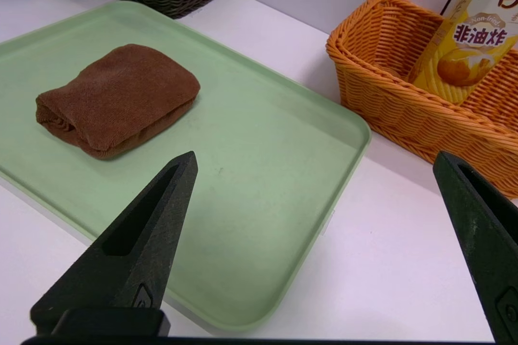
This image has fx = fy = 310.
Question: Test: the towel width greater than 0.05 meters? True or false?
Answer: true

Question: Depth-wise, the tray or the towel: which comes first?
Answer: the towel

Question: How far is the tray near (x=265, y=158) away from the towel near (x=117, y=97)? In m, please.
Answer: about 0.140 meters

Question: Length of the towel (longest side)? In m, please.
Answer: about 0.128 meters

